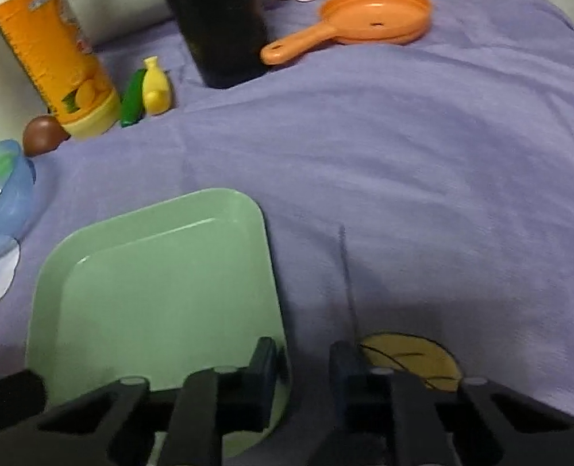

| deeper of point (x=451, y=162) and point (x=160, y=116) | point (x=160, y=116) |
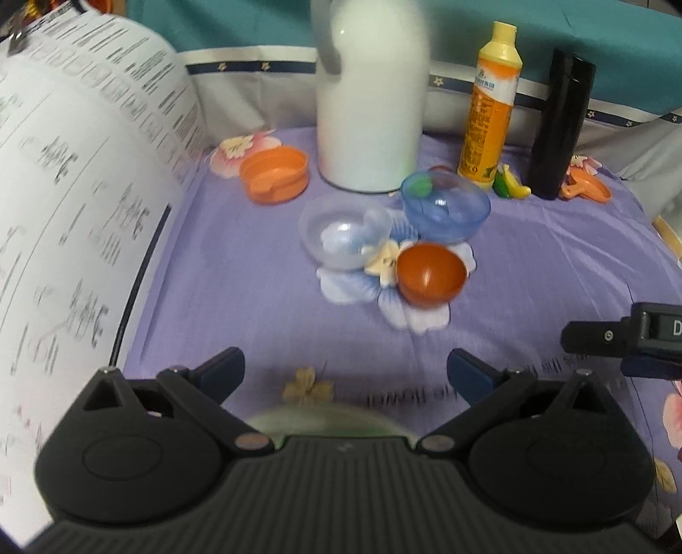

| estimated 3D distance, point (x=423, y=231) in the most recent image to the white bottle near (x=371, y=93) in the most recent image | 6.6 inches |
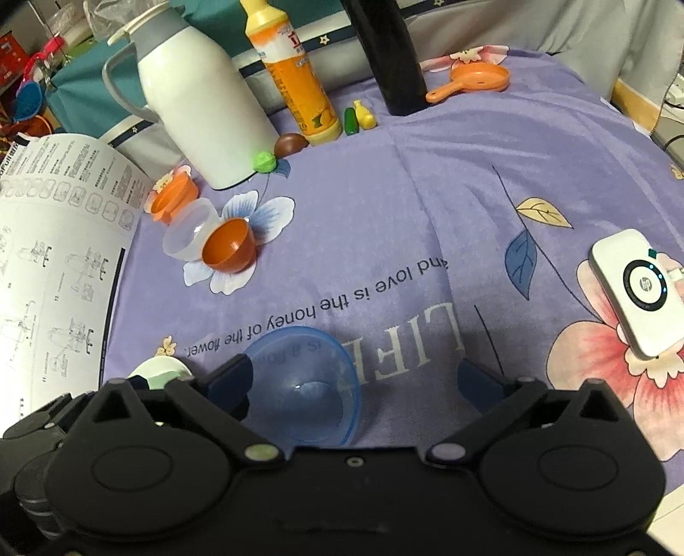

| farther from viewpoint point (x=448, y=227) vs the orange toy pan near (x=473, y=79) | the orange toy pan near (x=473, y=79) |
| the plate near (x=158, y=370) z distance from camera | 11.5 inches |
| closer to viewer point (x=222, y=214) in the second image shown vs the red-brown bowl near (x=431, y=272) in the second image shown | the red-brown bowl near (x=431, y=272) in the second image shown |
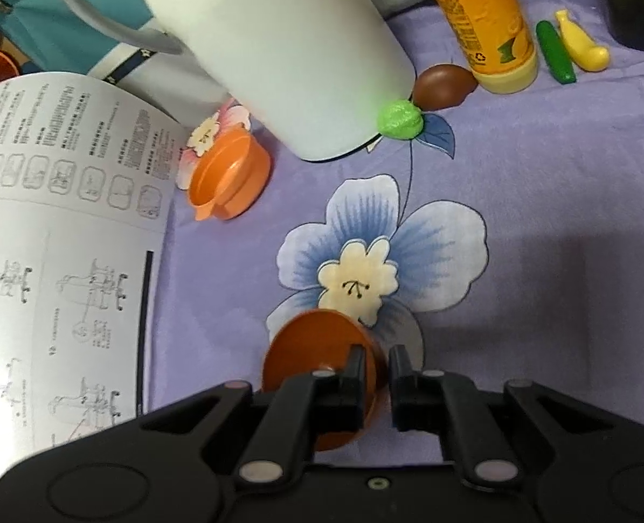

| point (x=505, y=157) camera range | 9.6 inches |
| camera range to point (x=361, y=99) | 11.9 inches |
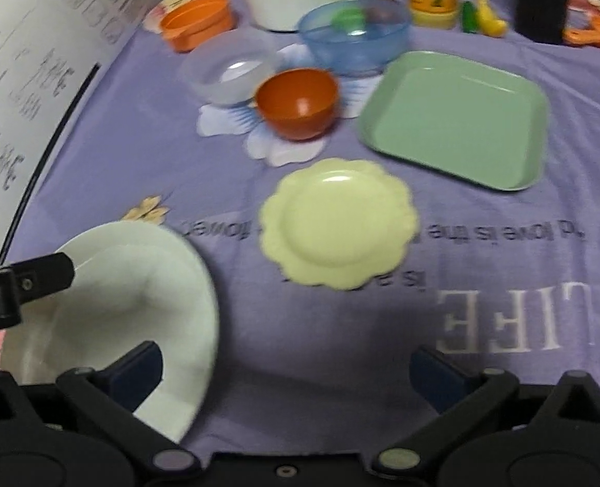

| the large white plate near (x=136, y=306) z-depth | 9.2 inches |
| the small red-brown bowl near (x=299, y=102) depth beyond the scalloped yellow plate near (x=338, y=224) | 2.2 inches |
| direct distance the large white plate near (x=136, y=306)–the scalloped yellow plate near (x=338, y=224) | 5.6 inches |
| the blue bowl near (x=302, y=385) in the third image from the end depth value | 9.7 inches |
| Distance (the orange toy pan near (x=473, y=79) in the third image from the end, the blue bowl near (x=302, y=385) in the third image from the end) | 18.9 inches |
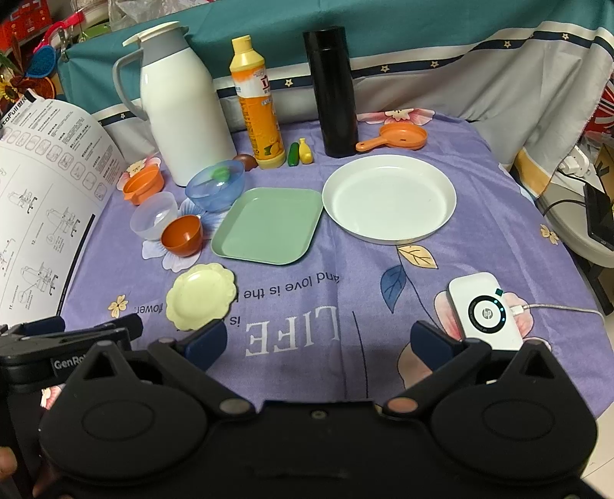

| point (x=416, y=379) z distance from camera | 9.4 inches |
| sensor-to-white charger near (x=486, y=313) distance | 9.8 inches |
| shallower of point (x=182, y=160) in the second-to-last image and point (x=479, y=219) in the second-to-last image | point (x=479, y=219) in the second-to-last image |
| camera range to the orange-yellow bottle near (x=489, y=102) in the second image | 12.3 inches |
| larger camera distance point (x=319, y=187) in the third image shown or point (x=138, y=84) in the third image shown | point (x=138, y=84) in the third image shown |
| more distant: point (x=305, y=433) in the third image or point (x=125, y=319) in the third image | point (x=125, y=319) in the third image |
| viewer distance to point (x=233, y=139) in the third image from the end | 16.5 inches |
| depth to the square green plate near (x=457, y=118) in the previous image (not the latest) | 11.1 inches |
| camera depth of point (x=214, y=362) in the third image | 11.4 inches |
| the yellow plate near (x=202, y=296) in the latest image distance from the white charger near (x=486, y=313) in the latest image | 12.8 inches |
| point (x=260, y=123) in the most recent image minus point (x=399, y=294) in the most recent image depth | 5.1 inches |
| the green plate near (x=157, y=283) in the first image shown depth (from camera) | 8.5 inches |
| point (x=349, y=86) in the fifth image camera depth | 12.8 inches |
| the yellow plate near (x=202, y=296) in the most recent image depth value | 13.1 inches |
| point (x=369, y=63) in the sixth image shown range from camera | 16.6 inches |
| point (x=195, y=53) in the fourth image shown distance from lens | 10.4 inches |
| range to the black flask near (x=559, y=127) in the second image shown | 13.3 inches |
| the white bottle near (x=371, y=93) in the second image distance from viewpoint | 12.5 inches |
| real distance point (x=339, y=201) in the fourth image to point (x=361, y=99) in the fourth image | 3.3 inches |
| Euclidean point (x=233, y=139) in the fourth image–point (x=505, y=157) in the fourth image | 11.4 inches |
